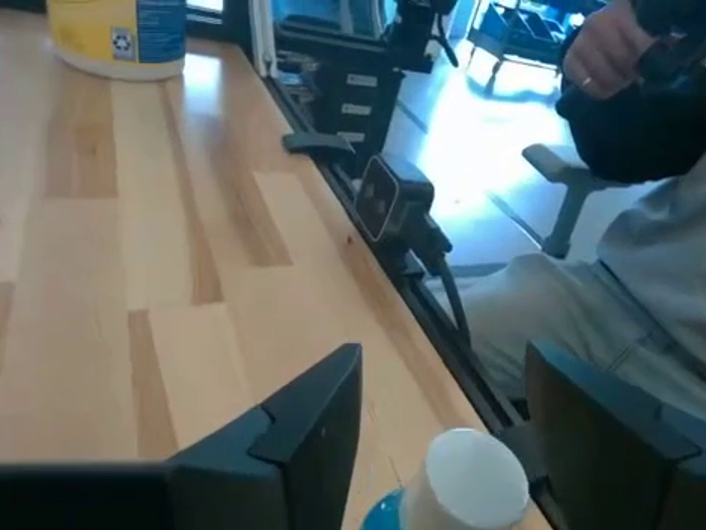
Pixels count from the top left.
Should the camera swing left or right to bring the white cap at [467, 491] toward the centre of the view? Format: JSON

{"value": "right"}

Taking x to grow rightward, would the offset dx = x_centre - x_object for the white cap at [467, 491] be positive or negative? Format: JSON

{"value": "negative"}

